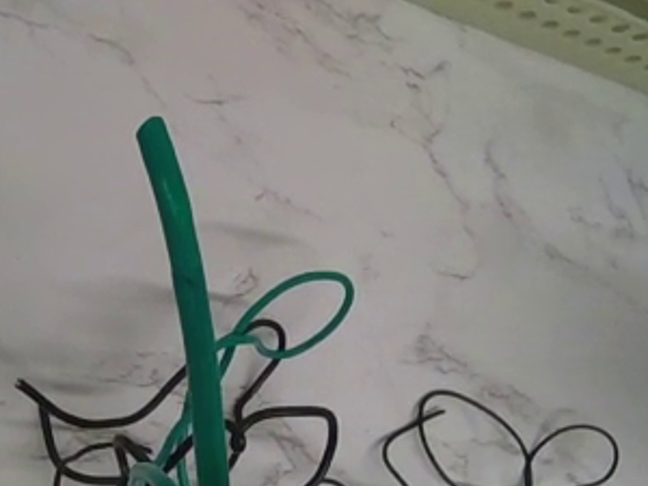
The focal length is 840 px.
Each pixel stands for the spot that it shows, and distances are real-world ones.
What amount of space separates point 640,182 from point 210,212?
25.9cm

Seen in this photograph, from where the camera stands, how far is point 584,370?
0.403 m

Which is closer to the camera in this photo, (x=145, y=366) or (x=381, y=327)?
(x=145, y=366)

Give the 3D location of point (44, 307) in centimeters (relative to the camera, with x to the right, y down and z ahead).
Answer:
(-8.9, 2.0, 26.1)

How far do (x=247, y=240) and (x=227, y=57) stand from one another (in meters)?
0.074

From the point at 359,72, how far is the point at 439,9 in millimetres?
60

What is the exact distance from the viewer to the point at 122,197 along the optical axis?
11.33 inches

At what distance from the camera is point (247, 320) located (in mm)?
301

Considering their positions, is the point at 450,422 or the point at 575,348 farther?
the point at 575,348

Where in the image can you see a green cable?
[189, 303]

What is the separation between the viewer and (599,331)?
417 mm

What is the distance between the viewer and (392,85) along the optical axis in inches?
14.97

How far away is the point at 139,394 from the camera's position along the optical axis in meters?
0.271

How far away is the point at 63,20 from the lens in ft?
0.965

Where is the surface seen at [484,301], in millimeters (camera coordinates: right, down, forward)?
(69, 26, 378)

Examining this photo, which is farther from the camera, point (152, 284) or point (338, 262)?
point (338, 262)

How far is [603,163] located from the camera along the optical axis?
45.4cm

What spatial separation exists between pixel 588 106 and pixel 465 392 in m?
0.181
